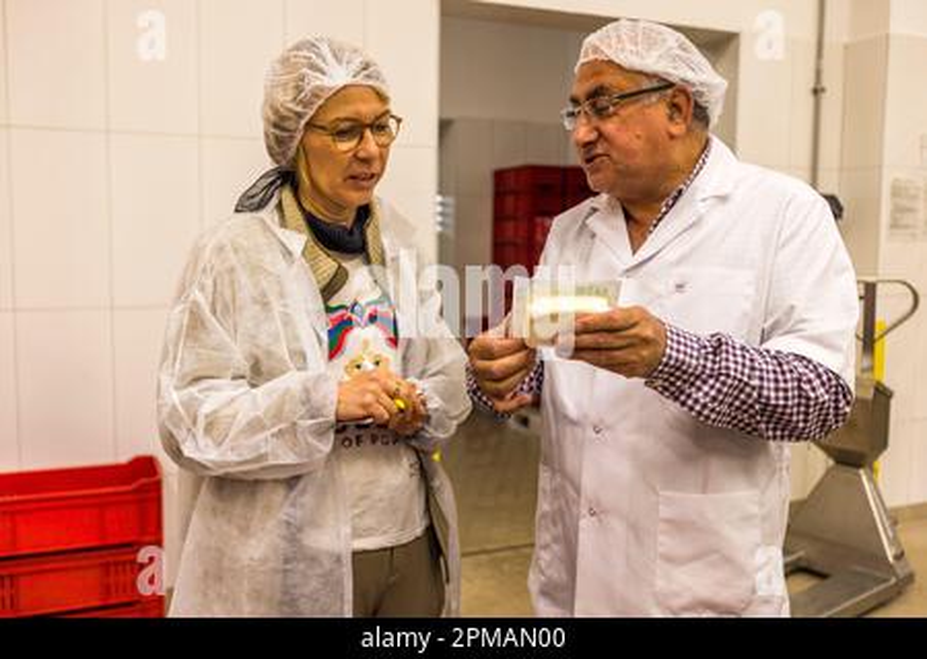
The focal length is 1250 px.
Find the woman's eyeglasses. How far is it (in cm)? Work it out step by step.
Pixel: (357, 132)
Opposite edges: (307, 126), (398, 128)
Span in pixels = √((398 − 307)² + (128 − 126)²) = 91 px
Real span ≈ 13.4 cm
Depth = focal length × real span ÷ span in pixels = 1250 × 13.4 ÷ 91 = 184.1 cm
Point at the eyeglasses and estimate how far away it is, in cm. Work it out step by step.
Pixel: (604, 106)
Opposite edges: (563, 120), (672, 83)
Span in pixels = √((672 − 563)² + (120 − 83)²) = 115 px
Real span ≈ 16.9 cm
Depth = focal length × real span ÷ span in pixels = 1250 × 16.9 ÷ 115 = 183.7 cm
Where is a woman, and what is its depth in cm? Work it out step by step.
Pixel: (312, 375)
Opposite edges: (312, 614), (320, 38)
Span in pixels = √((320 − 312)² + (614 − 38)²) = 576 px
Real span ≈ 83.4 cm
Depth = focal length × real span ÷ span in pixels = 1250 × 83.4 ÷ 576 = 181.0 cm
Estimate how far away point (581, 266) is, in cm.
194.3
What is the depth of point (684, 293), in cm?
182.2
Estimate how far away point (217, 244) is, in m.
1.767
